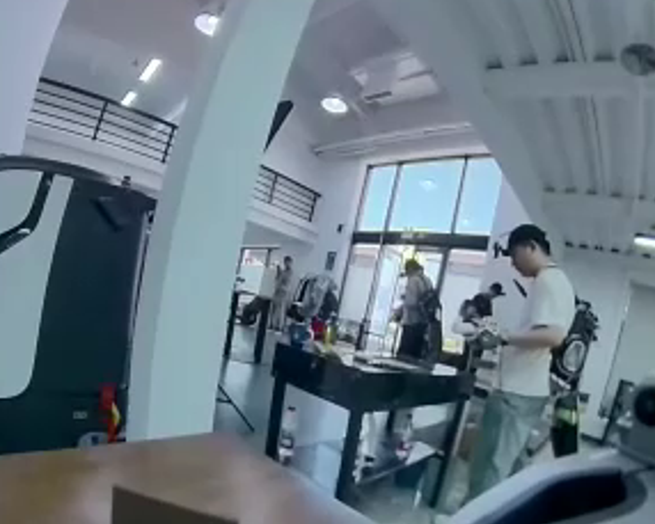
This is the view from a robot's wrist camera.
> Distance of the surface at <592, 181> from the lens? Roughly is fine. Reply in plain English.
The surface at <592, 181> is at a depth of 10 ft.
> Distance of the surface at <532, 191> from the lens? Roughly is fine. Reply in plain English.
The surface at <532, 191> is at a depth of 11 ft.
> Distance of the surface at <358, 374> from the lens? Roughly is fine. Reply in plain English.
The surface at <358, 374> is at a depth of 3 ft.
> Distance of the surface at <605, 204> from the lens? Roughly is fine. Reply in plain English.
The surface at <605, 204> is at a depth of 10 ft.
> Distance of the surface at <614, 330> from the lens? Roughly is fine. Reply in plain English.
The surface at <614, 330> is at a depth of 13 ft.
